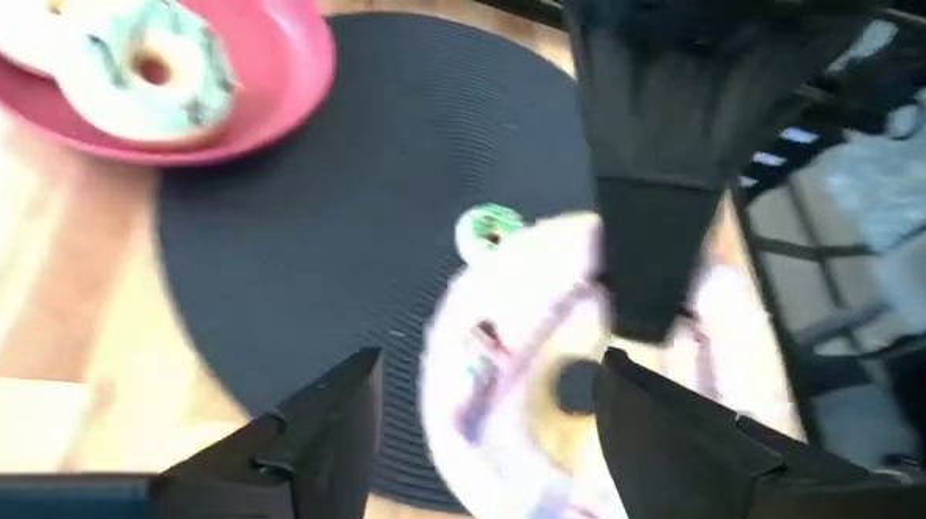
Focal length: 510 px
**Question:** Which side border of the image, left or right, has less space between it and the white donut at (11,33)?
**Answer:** left

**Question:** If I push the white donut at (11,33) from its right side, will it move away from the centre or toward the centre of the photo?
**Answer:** away from the centre

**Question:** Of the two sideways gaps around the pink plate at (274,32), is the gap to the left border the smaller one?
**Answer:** yes

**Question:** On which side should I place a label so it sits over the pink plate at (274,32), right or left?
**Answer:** left

